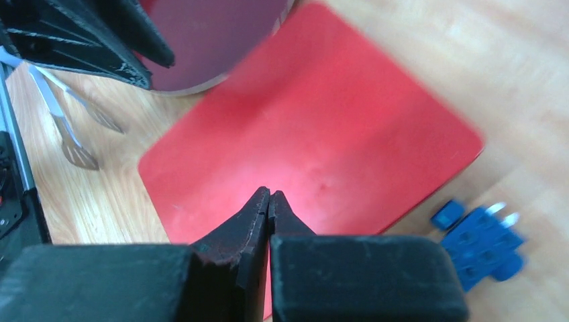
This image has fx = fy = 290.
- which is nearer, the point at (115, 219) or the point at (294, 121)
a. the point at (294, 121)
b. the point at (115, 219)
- a
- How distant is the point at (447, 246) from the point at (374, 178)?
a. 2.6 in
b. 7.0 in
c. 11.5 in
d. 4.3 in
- a
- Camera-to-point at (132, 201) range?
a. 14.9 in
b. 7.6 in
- a
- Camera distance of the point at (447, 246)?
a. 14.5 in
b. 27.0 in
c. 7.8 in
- c
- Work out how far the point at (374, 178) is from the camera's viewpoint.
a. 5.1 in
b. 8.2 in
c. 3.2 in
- b
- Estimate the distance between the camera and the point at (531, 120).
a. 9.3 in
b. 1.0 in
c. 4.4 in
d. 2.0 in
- a
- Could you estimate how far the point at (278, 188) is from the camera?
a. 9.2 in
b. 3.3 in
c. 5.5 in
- a
